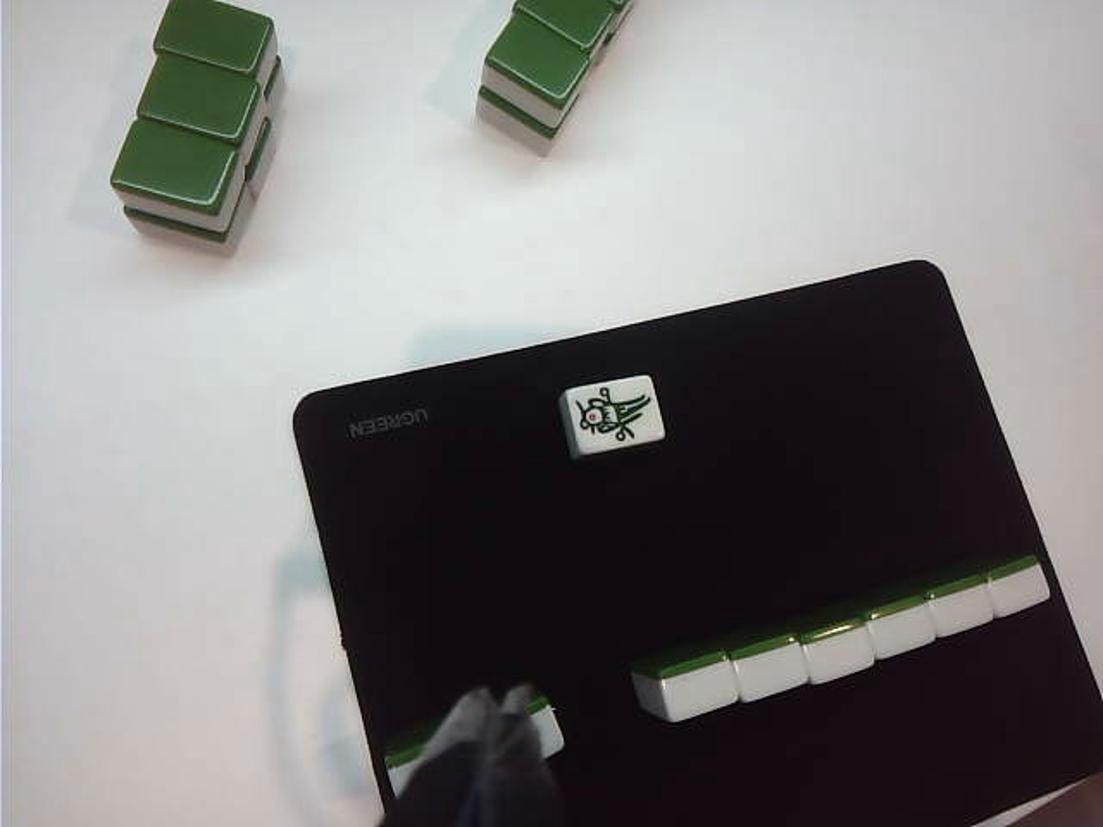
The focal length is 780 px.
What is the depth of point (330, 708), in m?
0.341
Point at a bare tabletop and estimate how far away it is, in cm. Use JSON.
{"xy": [776, 157], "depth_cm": 45.3}
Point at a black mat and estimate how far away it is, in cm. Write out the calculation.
Location: (862, 395)
Edges: (352, 673), (1036, 522)
Apparent span = √((1036 - 352)² + (673 - 522)²) = 700 px
Real span ≈ 36.6 cm
Depth = focal length × real span / apparent span = 780 × 36.6 / 700 = 40.8 cm
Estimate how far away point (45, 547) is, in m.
0.331
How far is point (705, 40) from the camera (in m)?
0.460
